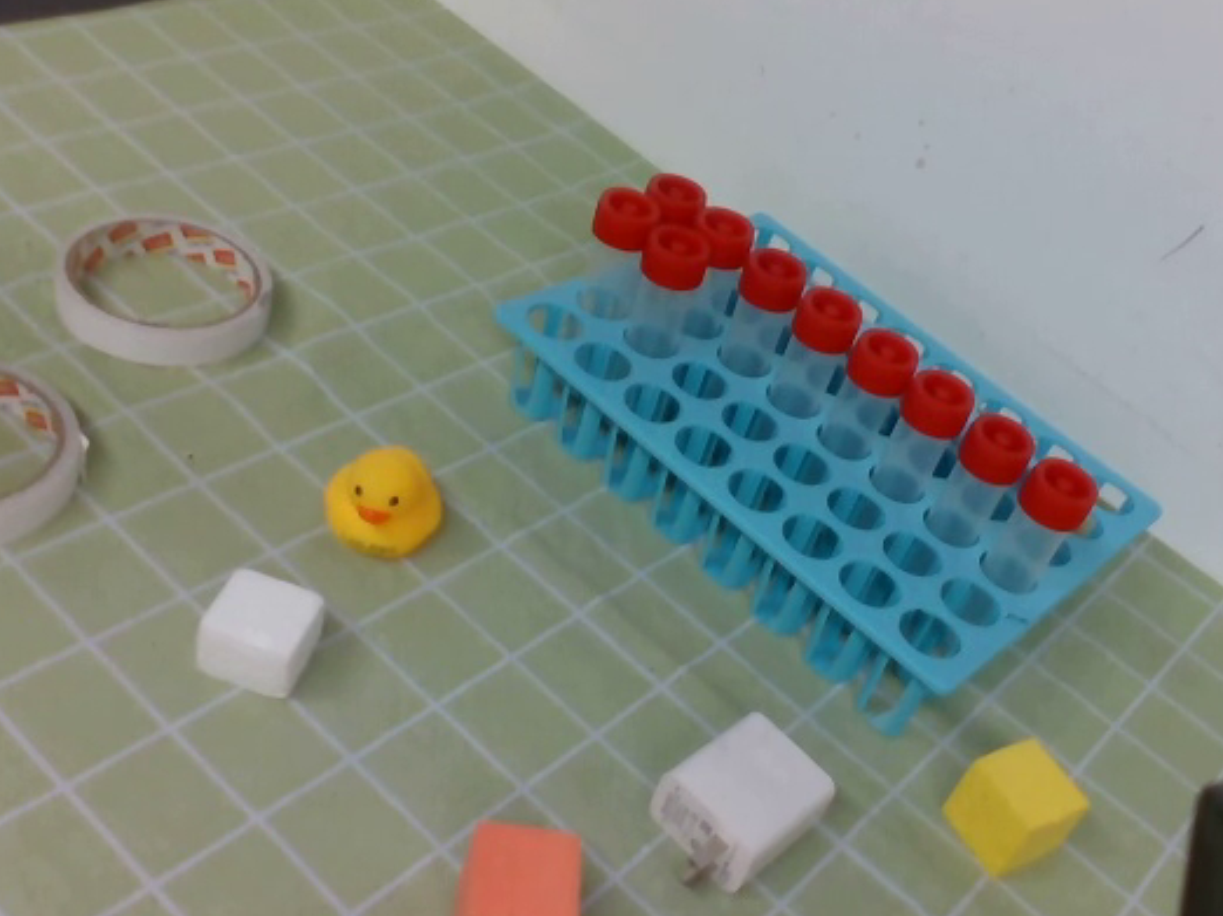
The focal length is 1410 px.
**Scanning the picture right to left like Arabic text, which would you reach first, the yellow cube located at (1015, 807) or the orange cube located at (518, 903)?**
the yellow cube

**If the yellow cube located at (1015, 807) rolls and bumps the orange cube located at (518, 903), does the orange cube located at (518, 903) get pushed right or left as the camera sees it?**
left

